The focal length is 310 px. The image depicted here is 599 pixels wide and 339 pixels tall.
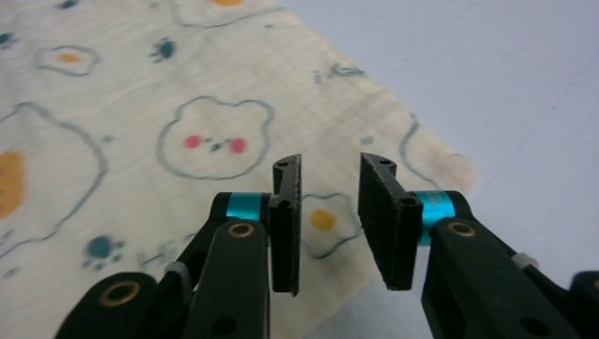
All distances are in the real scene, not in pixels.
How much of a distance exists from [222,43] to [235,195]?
0.13 meters

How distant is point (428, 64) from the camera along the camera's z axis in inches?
6.74

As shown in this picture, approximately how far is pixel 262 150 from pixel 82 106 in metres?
0.10

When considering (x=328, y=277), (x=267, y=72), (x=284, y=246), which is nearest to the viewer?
(x=284, y=246)

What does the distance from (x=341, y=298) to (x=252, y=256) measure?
0.234 ft

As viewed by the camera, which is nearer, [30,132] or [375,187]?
[375,187]

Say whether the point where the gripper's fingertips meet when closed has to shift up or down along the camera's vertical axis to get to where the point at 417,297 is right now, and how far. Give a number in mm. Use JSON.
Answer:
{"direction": "down", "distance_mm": 42}

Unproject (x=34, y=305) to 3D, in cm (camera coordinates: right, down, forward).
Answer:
(-10.4, 5.4, 12.1)

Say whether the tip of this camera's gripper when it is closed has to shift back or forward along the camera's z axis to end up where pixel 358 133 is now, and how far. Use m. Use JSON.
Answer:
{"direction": "forward", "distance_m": 0.040}

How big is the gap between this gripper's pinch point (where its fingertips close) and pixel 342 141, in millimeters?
44

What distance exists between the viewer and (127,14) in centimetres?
19.8

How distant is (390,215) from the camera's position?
0.251ft

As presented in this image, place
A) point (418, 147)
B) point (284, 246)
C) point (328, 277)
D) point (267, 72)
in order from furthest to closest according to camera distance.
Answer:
point (267, 72) > point (418, 147) > point (328, 277) > point (284, 246)

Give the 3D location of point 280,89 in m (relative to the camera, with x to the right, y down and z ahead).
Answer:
(-0.010, -0.043, 0.166)

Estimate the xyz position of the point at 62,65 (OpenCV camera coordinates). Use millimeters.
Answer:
(-139, -61, 180)

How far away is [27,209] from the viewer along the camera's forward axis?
0.14m

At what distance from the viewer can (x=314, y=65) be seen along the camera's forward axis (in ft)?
0.57

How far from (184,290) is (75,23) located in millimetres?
214

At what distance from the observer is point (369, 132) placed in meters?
0.15

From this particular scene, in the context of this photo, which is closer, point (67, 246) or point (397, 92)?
point (67, 246)

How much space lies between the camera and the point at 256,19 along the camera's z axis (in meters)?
0.19

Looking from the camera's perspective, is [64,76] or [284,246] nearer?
[284,246]

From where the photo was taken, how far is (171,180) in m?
0.14

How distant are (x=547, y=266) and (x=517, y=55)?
0.384 ft

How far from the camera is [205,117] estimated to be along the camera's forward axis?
0.16m

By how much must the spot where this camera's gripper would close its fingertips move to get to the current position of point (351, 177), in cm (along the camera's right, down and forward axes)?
(1.5, -0.3, 2.9)

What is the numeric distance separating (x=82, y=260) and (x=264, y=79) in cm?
12.1
